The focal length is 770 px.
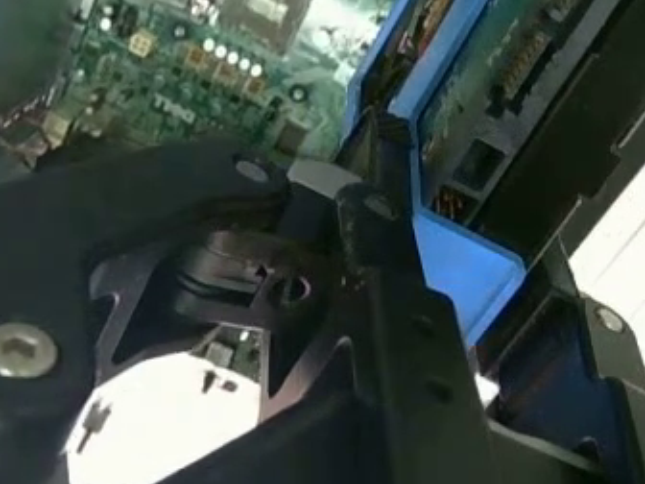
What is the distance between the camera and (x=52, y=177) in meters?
0.093

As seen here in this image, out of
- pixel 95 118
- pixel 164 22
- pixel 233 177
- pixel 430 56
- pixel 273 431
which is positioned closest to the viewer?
pixel 273 431

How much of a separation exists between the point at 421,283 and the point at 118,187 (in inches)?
1.57

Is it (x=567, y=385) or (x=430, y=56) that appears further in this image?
(x=430, y=56)

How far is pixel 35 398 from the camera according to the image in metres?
0.067

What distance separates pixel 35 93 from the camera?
459 mm

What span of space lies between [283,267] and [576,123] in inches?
1.98

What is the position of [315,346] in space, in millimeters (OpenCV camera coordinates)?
(-1, 14, 100)

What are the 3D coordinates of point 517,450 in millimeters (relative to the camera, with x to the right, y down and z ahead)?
(22, 24, 86)

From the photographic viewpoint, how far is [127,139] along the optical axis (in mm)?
480

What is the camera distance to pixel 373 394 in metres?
0.078

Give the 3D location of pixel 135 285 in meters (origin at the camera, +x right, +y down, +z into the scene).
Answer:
(-0.023, 0.005, 0.096)

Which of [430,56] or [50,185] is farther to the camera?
[430,56]

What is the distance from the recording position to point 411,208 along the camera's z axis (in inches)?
4.57

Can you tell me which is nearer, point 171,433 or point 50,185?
point 50,185

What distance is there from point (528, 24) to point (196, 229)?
2.35 inches

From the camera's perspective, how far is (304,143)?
46.6 centimetres

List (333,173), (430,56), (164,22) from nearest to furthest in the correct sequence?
(333,173) < (430,56) < (164,22)

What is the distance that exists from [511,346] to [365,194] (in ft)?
0.119

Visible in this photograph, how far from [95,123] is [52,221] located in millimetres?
408

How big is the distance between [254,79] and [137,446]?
0.357 metres

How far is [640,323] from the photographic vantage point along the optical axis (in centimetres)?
52.3

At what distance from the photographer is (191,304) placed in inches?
4.15
